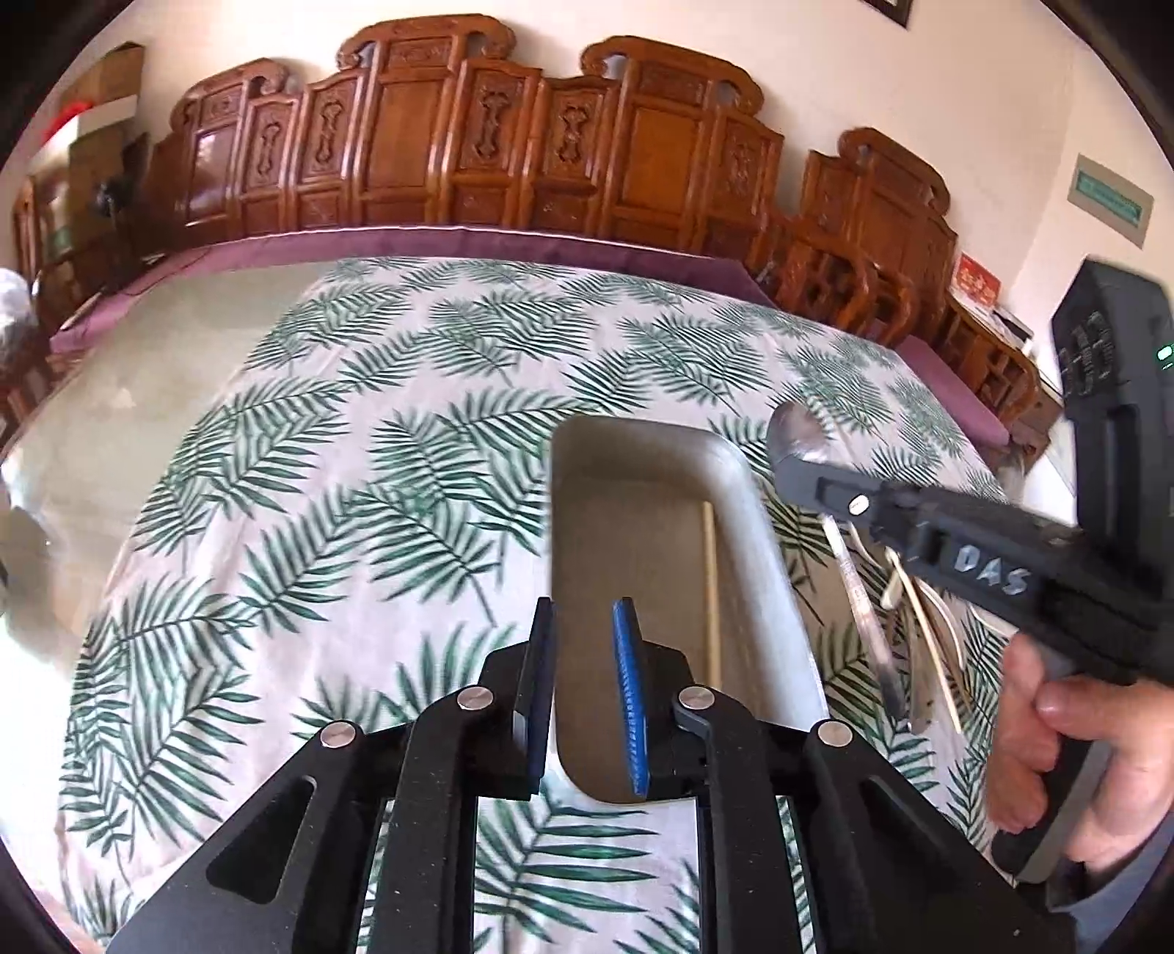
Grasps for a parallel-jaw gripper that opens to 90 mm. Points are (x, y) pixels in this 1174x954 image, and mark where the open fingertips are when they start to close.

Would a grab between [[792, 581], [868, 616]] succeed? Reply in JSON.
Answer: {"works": true}

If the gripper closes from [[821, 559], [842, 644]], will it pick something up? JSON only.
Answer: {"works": false, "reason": "too_narrow"}

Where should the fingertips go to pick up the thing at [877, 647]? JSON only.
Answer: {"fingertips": [[815, 605], [849, 622]]}

